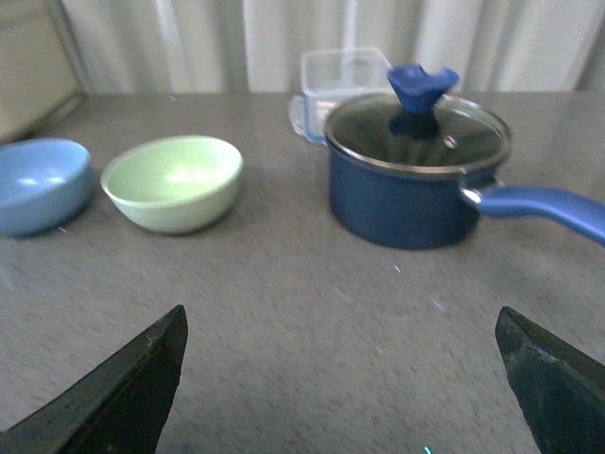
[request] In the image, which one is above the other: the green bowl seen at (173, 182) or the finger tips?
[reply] The green bowl seen at (173, 182).
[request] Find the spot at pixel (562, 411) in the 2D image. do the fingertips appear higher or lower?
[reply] Higher.
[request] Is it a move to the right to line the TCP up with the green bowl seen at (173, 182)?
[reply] Nope.
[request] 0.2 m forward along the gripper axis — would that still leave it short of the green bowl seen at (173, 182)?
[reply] Yep.
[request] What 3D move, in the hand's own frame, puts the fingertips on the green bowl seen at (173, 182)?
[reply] 0.171 m left, 0.112 m down and 0.360 m forward.
